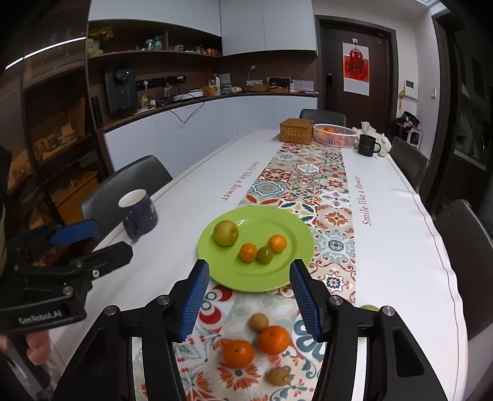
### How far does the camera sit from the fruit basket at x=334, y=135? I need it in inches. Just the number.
32.1

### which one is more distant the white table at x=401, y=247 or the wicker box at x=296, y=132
wicker box

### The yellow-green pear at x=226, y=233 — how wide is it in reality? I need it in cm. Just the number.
4.9

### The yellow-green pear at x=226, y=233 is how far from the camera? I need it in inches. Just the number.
13.5

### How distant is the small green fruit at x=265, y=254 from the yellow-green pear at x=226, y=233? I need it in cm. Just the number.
8.2

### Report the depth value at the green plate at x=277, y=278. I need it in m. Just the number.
0.289

